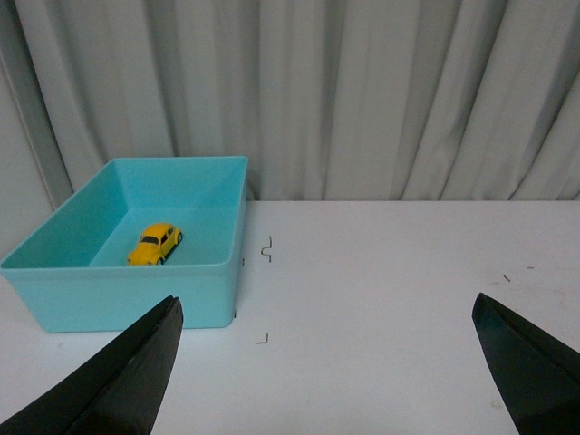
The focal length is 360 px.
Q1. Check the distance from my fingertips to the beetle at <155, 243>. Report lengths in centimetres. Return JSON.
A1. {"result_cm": 43.6}

